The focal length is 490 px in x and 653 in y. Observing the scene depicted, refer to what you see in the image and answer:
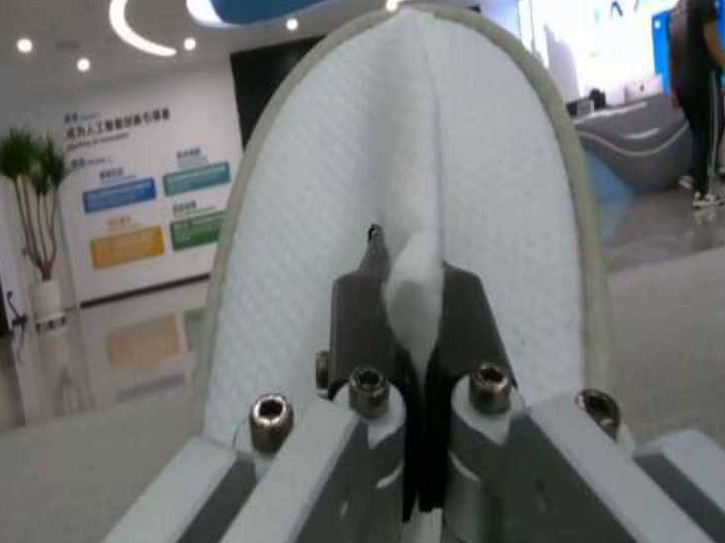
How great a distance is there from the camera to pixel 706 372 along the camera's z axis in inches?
61.02

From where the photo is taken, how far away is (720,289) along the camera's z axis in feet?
7.575

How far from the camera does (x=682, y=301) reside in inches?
88.99

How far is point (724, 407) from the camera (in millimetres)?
1342
